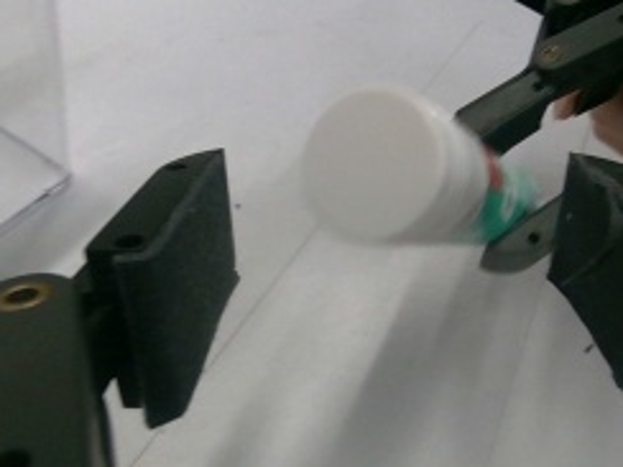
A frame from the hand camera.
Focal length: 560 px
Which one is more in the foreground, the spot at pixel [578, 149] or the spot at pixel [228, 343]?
Pretty sure it's the spot at pixel [228, 343].

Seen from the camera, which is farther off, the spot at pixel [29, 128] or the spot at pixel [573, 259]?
The more distant is the spot at pixel [29, 128].

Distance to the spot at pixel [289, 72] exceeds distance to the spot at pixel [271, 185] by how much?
50 millimetres behind.

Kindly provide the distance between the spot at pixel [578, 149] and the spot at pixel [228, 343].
About 233 millimetres, straight-line.

